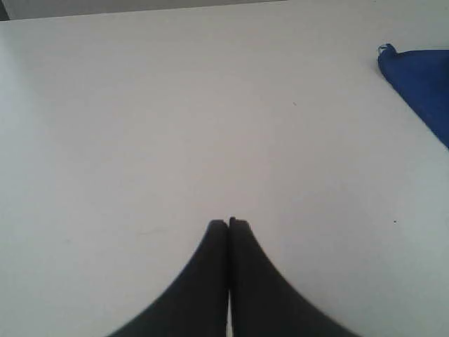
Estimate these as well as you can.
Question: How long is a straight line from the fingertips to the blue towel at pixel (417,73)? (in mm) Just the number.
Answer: 413

